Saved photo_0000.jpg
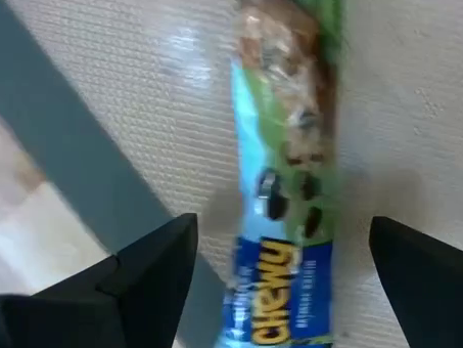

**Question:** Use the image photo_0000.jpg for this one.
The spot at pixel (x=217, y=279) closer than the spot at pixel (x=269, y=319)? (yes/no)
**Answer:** No

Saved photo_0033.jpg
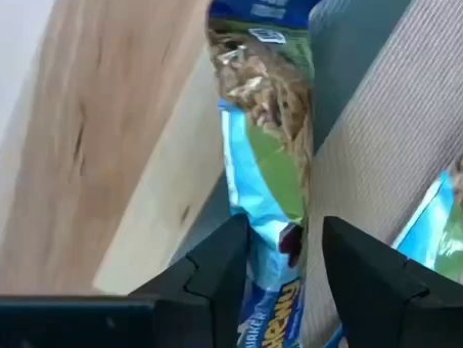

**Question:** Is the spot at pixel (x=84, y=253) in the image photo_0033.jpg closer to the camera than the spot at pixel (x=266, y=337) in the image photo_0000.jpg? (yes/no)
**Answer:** No

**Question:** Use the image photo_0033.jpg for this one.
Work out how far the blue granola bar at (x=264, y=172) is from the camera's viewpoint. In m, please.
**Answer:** Around 0.09 meters

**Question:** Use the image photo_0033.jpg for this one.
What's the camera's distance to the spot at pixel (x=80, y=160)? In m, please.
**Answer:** Around 0.12 meters

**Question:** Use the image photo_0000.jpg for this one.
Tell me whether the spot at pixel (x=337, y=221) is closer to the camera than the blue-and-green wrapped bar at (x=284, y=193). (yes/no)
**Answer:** No

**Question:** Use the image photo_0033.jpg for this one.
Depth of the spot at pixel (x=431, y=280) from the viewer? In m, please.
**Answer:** Around 0.06 meters

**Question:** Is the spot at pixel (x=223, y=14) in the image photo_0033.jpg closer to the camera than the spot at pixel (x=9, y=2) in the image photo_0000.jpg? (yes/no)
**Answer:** Yes

